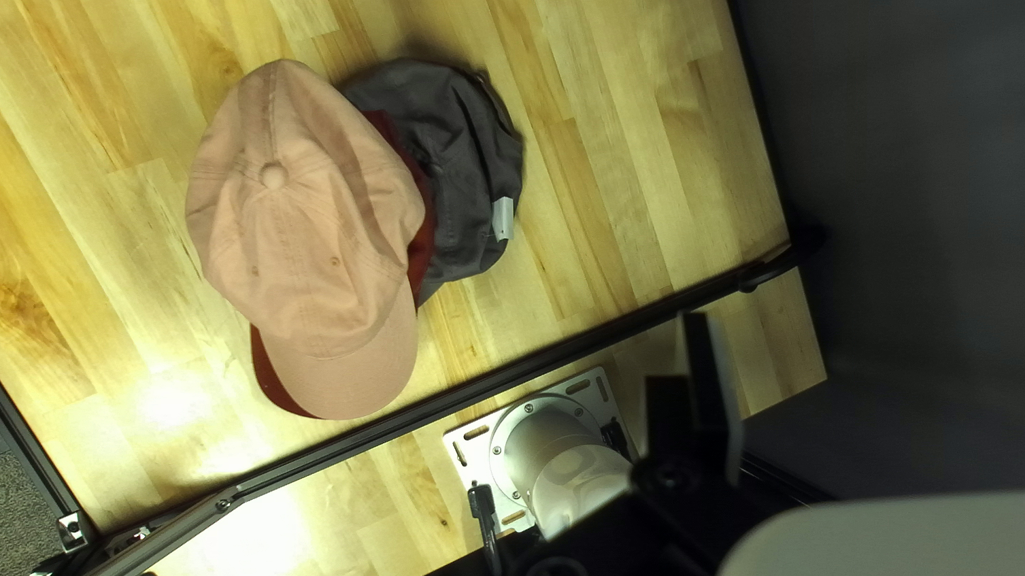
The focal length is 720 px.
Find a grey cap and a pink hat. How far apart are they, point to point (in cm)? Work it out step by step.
Grey cap: at (443, 108), depth ≈ 61.5 cm
Pink hat: at (303, 192), depth ≈ 52.2 cm
Offset in the image plane ≈ 12.5 cm
Depth offset = 61.5 − 52.2 = 9.3 cm
Distance = √(offset in the image plane² + depth offset²) = √(12.5² + 9.3²) = 15.6 cm
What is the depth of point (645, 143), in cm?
73.9
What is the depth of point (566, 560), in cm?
9.5
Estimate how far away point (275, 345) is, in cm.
58.0
